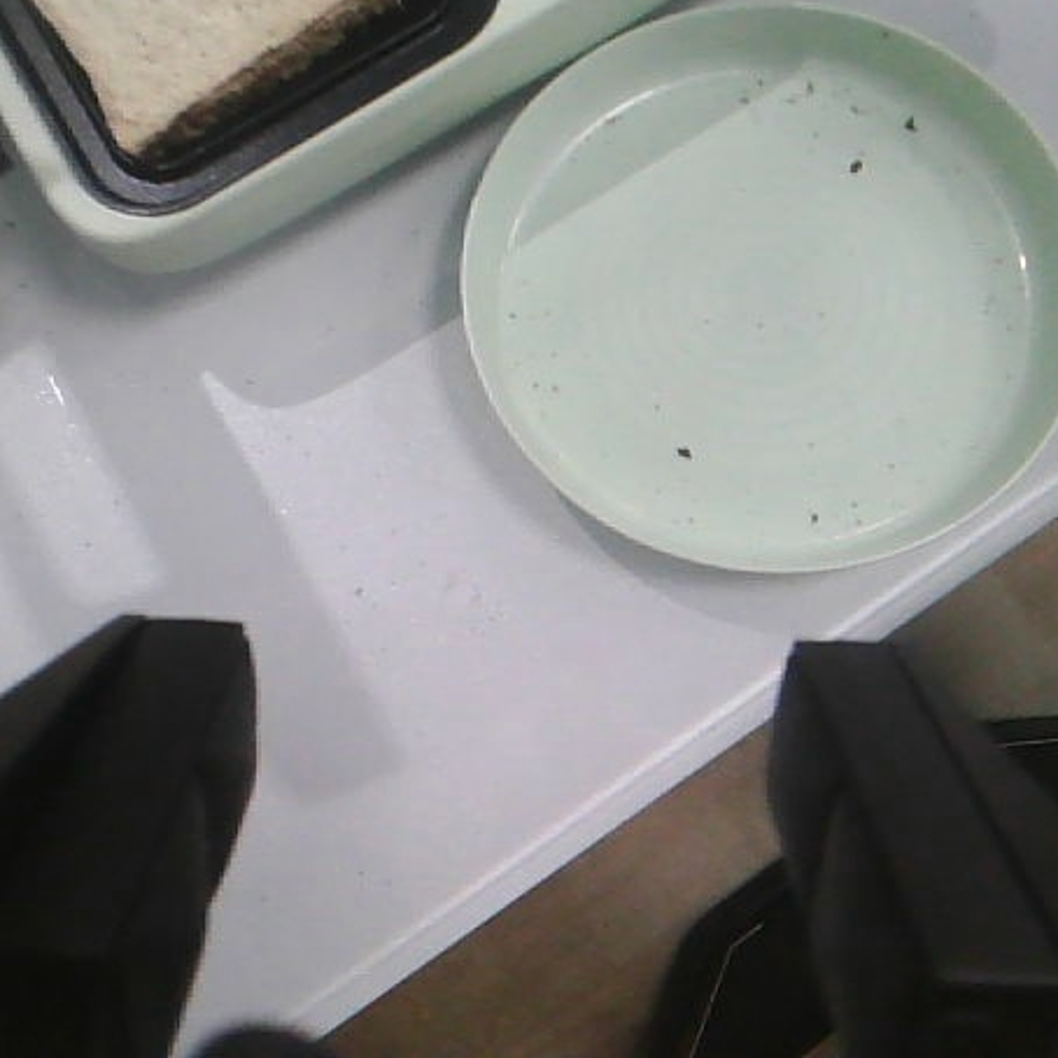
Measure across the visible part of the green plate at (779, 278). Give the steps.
Physical size ~ 18.3 cm
Edge pixels: (777, 8), (777, 569)
Size in pixels = 569 - 8 = 561 px
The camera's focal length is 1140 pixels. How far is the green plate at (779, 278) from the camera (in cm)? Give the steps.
Depth = focal length * physical size / size in pixels = 1140 * 18.3 / 561 = 37.2 cm
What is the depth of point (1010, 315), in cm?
35.0
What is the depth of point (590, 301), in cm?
36.3
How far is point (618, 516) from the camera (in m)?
0.34
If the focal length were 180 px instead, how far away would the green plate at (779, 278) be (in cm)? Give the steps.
Depth = focal length * physical size / size in pixels = 180 * 18.3 / 561 = 5.9 cm
